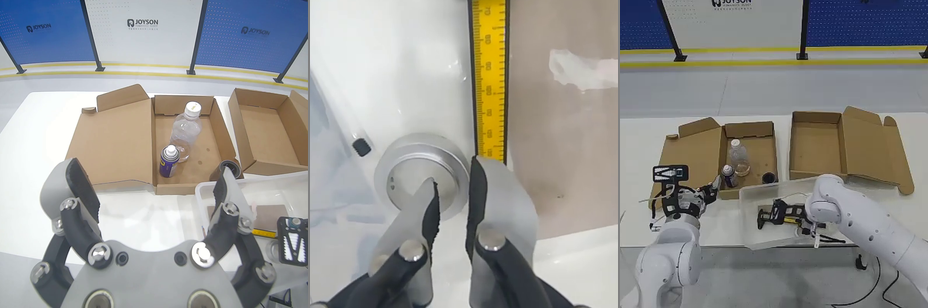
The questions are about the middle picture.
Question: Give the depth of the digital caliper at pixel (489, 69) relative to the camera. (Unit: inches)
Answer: ~4.2 inches.

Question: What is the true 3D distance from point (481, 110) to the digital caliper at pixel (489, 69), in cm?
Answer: ~1.7 centimetres.

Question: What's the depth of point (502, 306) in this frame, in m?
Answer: ~0.072 metres.

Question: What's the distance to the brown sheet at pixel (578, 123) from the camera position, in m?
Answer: ~0.132 metres.

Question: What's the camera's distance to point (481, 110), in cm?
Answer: ~11.5 centimetres.

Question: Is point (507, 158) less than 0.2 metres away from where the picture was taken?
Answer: Yes.

